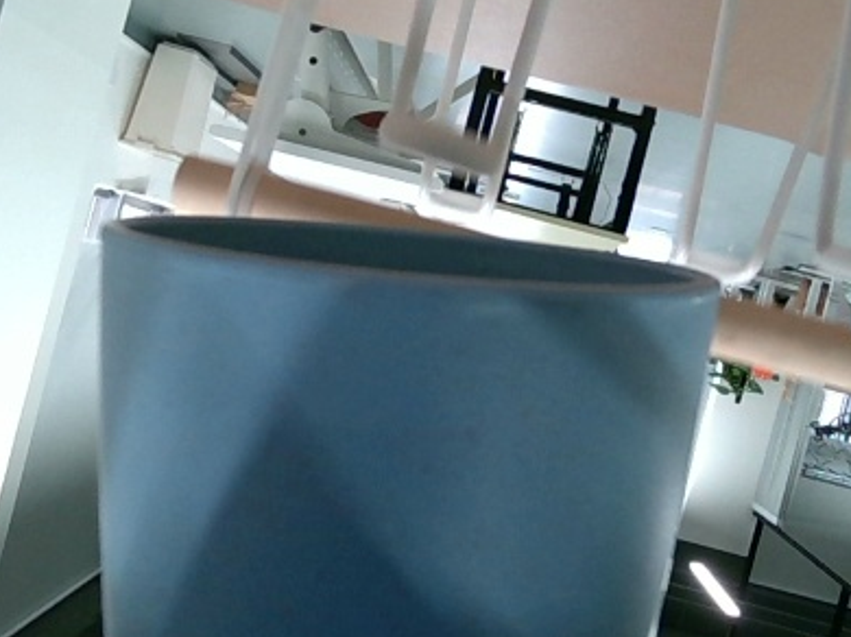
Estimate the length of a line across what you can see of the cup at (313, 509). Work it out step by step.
Physical size ≈ 7.0 cm
Edge pixels: (101, 509), (679, 509)
Size in pixels = 679 − 101 = 578 px
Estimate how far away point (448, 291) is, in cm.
7.9
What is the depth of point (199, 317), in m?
0.085
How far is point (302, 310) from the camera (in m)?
0.080
